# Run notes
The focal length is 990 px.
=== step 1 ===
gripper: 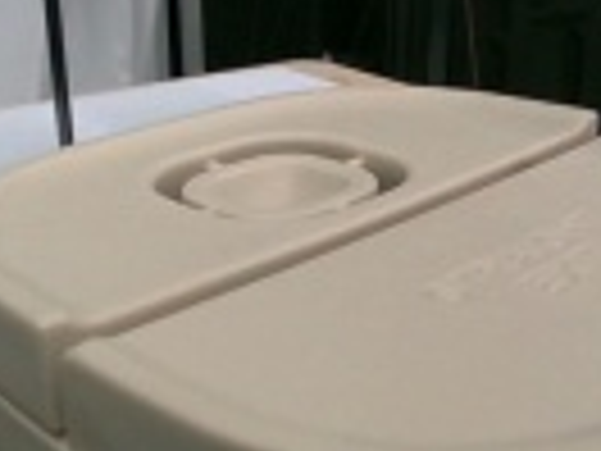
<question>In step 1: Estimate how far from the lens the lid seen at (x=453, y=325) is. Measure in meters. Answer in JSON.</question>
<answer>{"result_m": 0.05}</answer>
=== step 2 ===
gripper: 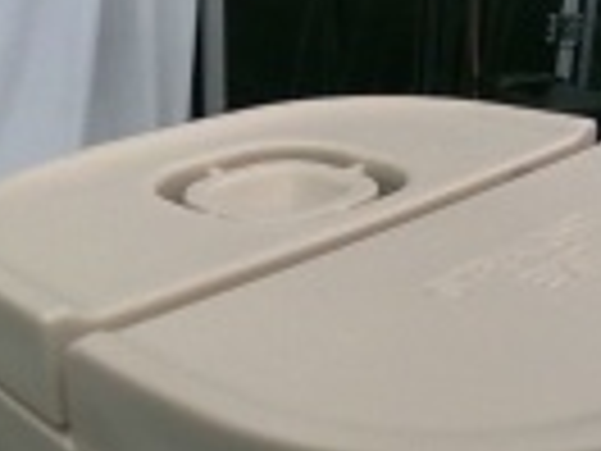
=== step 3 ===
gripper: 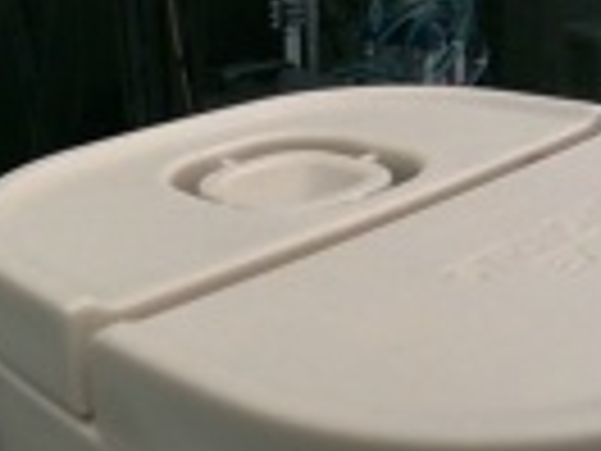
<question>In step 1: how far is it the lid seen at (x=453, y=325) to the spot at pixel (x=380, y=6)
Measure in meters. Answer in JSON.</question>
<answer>{"result_m": 2.29}</answer>
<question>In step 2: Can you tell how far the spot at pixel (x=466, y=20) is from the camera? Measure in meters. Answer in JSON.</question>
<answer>{"result_m": 1.40}</answer>
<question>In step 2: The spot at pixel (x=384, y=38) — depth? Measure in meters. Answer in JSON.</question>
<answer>{"result_m": 2.21}</answer>
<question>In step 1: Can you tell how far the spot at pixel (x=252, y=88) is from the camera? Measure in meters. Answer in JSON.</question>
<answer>{"result_m": 0.64}</answer>
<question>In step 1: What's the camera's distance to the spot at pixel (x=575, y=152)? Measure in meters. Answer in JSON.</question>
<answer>{"result_m": 0.07}</answer>
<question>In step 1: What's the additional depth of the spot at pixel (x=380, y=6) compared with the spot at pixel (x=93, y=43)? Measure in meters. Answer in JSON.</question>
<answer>{"result_m": 0.39}</answer>
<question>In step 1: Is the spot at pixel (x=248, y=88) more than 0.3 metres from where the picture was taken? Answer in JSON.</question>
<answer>{"result": true}</answer>
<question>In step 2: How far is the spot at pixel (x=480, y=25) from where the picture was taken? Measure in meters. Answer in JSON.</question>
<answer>{"result_m": 1.41}</answer>
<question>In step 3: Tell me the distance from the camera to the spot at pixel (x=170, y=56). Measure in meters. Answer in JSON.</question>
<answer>{"result_m": 1.35}</answer>
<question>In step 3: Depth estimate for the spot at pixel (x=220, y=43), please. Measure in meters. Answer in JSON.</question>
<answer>{"result_m": 2.34}</answer>
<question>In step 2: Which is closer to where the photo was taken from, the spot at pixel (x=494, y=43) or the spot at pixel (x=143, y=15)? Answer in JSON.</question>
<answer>{"result": "spot at pixel (x=143, y=15)"}</answer>
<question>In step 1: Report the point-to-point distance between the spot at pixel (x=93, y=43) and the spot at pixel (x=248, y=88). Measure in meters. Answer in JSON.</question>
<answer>{"result_m": 1.32}</answer>
